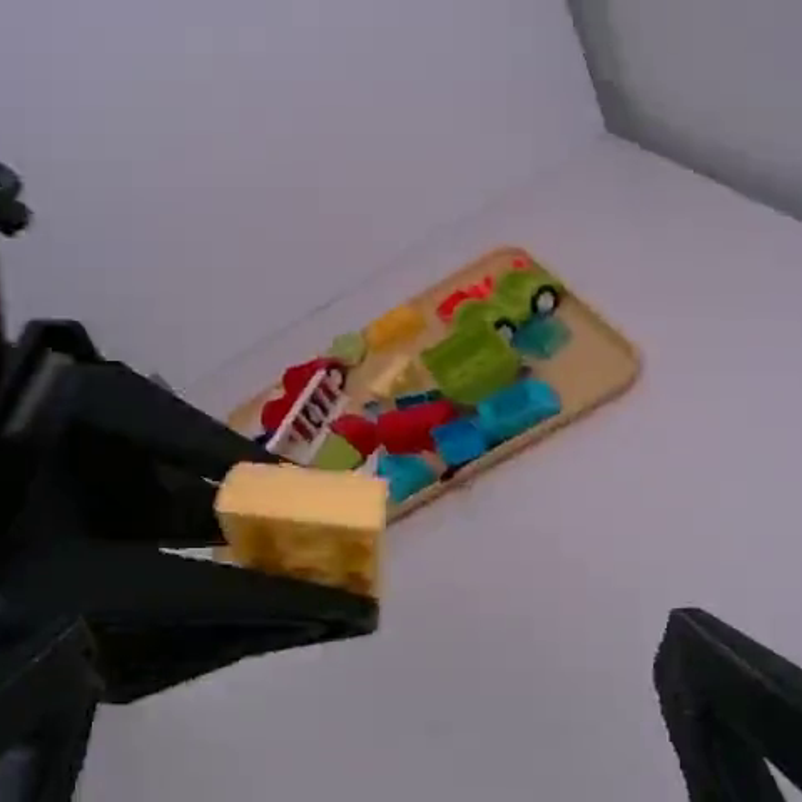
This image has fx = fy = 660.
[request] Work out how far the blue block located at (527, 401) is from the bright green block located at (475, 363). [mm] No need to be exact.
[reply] The straight-line distance between the blue block located at (527, 401) and the bright green block located at (475, 363) is 71 millimeters.
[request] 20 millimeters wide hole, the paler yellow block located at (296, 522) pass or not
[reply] No.
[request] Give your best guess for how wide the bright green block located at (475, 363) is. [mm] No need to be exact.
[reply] The breadth of the bright green block located at (475, 363) is about 62 millimeters.
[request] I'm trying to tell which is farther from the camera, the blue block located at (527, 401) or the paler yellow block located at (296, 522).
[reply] Of the blue block located at (527, 401) and the paler yellow block located at (296, 522), the more remote from the camera is the blue block.
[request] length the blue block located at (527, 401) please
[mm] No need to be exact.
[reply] The estimate for the length of the blue block located at (527, 401) is 62 millimeters.
